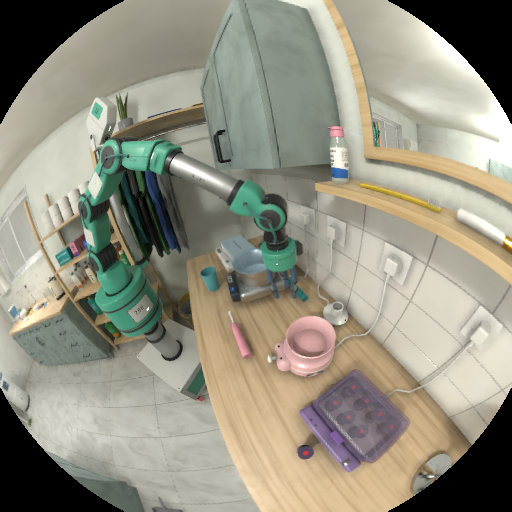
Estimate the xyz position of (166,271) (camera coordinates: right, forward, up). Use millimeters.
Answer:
(-927, 1628, -161)

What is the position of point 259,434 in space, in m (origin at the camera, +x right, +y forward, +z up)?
(0.009, 0.275, -0.459)

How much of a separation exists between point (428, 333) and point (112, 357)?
252.7 cm

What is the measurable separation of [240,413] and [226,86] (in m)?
0.969

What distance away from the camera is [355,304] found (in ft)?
1.689

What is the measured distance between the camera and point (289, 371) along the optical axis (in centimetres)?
43.0

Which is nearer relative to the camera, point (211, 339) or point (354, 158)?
point (354, 158)

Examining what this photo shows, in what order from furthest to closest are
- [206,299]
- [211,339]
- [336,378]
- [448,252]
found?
[206,299] > [211,339] > [336,378] > [448,252]

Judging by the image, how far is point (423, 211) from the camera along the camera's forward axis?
0.162 meters

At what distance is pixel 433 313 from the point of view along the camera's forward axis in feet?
0.755

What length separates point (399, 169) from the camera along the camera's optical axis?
241mm

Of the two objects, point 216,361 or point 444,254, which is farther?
point 216,361

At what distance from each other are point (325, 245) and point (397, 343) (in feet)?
1.381

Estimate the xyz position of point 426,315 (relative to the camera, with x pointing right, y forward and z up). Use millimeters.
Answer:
(404, 250, -141)

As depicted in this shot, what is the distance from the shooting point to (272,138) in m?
0.294

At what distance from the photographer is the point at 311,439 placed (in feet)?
0.785

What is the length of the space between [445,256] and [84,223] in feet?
3.565

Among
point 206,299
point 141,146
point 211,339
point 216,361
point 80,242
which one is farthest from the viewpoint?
point 80,242

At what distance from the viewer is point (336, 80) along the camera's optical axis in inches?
9.49

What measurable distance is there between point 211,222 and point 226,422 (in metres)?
1.539

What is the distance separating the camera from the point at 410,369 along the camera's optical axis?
28.9 centimetres

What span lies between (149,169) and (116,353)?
7.024 ft

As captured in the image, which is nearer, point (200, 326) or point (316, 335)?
point (316, 335)
